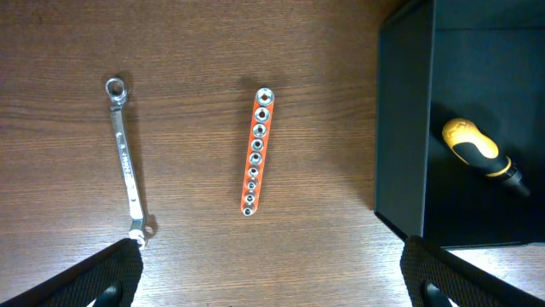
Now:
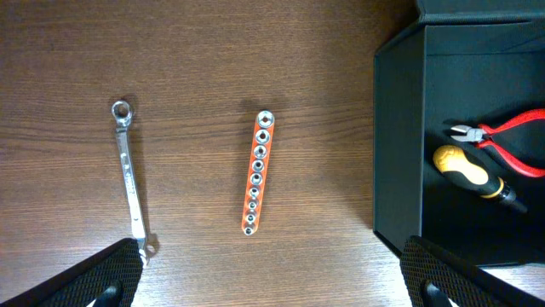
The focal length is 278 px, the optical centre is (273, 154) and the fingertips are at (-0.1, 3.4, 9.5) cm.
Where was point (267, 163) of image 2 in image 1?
[267, 142]
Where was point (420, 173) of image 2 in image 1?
[426, 147]
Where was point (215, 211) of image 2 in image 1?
[213, 192]
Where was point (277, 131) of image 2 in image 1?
[277, 110]
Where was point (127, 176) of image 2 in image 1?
[123, 156]
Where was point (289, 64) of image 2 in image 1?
[290, 39]
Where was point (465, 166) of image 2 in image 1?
[477, 138]
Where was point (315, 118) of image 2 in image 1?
[316, 97]
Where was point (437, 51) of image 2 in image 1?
[445, 25]
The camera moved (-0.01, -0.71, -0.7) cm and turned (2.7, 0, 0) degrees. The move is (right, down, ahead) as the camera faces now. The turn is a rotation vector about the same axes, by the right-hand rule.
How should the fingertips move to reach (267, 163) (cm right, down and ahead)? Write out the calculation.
Match in image 1: (267, 142)
Lens distortion: small
Corrected for the turn = (267, 142) rotated by (-2.7, 0, 0) degrees = (267, 155)
Shift in y = 155 - 163 = -8 px, too small to triangulate
Depth by eye ≈ 26.7 cm
Right of the camera = (x - centre x) × depth / focal length = (267 - 273) × 26.7 / 278 = -0.6 cm
Down from the camera = (y - centre y) × depth / focal length = (163 - 154) × 26.7 / 278 = 0.9 cm
From the fingertips = (right, down, depth) - fingertips = (-0.6, 0.9, 26.7) - (-0.1, 3.4, 9.5) = (-0.5, -2.5, 17.2) cm
Between the fingers? no
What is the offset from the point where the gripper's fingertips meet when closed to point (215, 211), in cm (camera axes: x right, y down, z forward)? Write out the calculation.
Match in image 1: (213, 192)
Lens distortion: small
Corrected for the turn = (213, 192) rotated by (-2.7, 0, 0) degrees = (213, 205)
Shift in y = 205 - 211 = -6 px, too small to triangulate
Depth by eye ≈ 28.1 cm
Right of the camera ≈ -6.0 cm
Down from the camera ≈ 5.9 cm
From the fingertips = (right, down, depth) - fingertips = (-6.0, 5.9, 28.1) - (-0.1, 3.4, 9.5) = (-5.9, 2.5, 18.6) cm
Between the fingers? no
